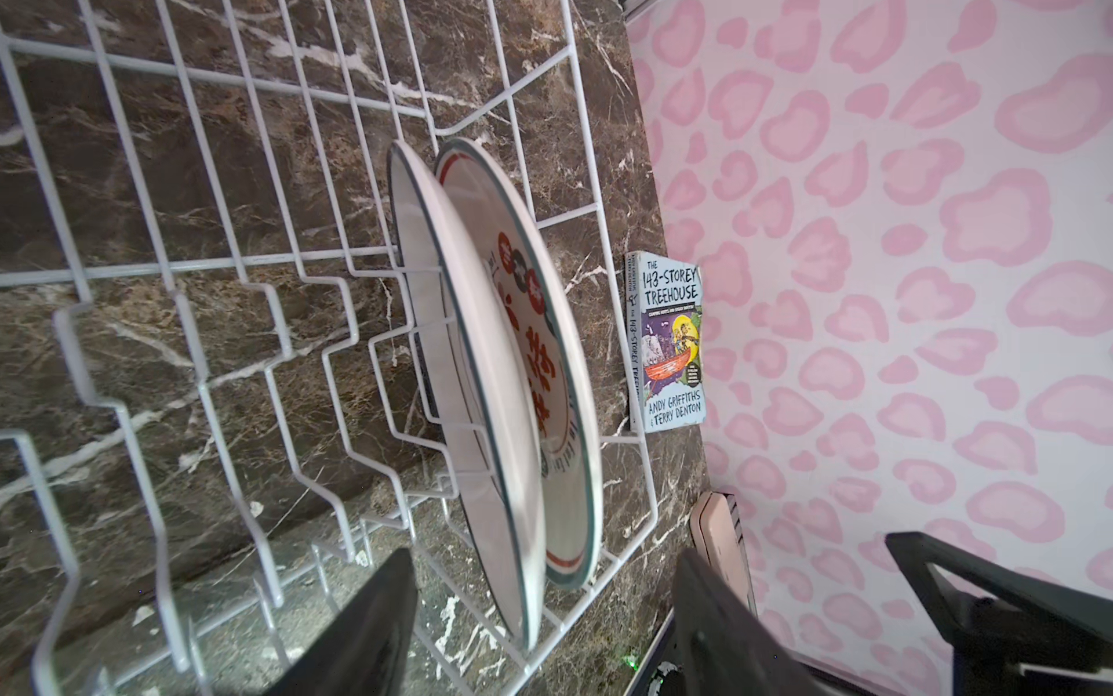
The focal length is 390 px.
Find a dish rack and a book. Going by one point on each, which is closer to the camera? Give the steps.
Dish rack: at (183, 631), depth ≈ 18.2 cm
Book: at (662, 281), depth ≈ 48.0 cm
Comparison: 18.2 < 48.0
Answer: dish rack
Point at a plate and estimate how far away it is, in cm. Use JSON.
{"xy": [570, 392], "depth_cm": 11.4}
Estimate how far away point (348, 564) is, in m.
0.23
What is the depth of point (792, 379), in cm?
56.3
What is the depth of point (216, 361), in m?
0.20
